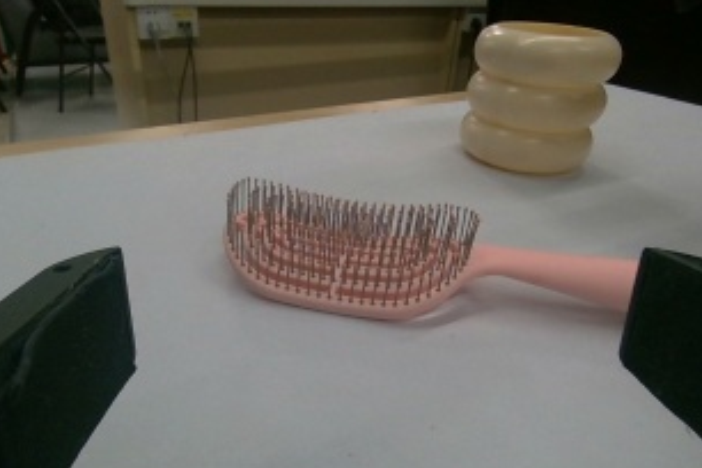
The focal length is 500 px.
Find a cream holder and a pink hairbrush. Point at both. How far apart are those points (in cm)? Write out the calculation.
Cream holder: at (547, 63), depth ~ 33.9 cm
Pink hairbrush: at (349, 258), depth ~ 24.5 cm
Gap in the image plane ~ 19.3 cm
Depth gap = 33.9 - 24.5 = 9.4 cm
Total distance = sqrt(gap in the image plane**2 + depth gap**2) = sqrt(19.3**2 + 9.4**2) = 21.5 cm
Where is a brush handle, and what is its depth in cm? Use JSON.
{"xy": [593, 278], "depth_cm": 22.1}
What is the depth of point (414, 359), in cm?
20.5
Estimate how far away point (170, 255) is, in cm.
26.7
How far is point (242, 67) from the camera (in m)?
1.596
